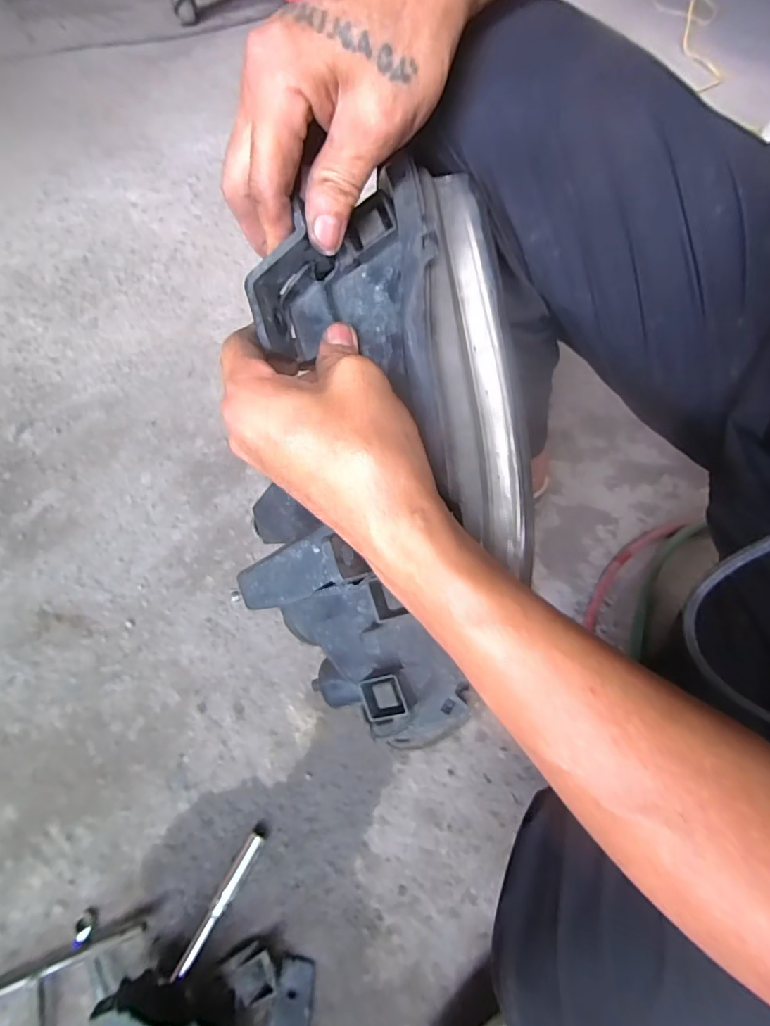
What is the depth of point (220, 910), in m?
0.419
